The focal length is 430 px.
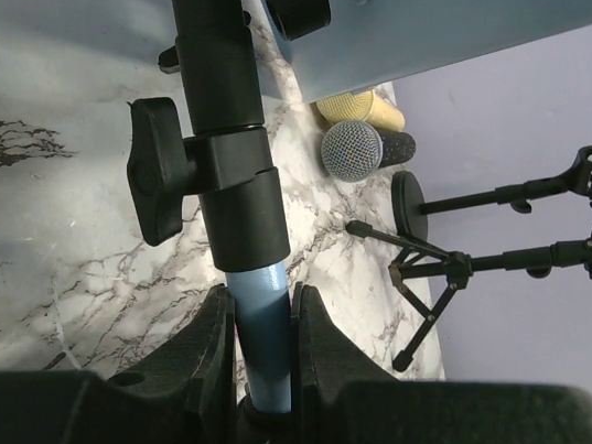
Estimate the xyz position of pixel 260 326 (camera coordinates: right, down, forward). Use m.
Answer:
(-0.010, 0.030, 0.121)

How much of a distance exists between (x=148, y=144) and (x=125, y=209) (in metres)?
0.099

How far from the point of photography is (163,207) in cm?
10.2

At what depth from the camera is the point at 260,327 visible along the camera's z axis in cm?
12.1

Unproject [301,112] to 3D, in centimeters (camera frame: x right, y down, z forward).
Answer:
(0.4, -8.9, 35.8)

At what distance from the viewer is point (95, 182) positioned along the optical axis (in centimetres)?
17.4

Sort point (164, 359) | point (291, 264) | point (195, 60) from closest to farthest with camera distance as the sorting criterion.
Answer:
point (164, 359) < point (195, 60) < point (291, 264)

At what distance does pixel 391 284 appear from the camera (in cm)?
49.2

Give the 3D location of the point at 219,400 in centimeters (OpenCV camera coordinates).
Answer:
(-1.6, 3.7, 8.8)

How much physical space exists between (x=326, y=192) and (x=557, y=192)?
0.997ft

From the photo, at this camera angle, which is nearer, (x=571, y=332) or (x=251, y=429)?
(x=251, y=429)

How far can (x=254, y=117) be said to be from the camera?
11.2 centimetres

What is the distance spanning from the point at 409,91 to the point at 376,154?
0.370 m

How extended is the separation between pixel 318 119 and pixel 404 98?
13.54 inches

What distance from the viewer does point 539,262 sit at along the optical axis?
39.5cm

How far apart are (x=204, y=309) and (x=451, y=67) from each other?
25.26 inches

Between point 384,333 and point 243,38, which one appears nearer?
point 243,38

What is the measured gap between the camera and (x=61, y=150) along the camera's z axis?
163 mm

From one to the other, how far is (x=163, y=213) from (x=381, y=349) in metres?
0.373

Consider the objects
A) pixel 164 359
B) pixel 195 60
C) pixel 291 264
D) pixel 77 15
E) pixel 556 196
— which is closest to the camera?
pixel 164 359

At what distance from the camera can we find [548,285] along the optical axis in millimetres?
605

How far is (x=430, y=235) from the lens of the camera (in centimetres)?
67.2

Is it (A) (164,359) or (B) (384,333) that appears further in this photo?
(B) (384,333)
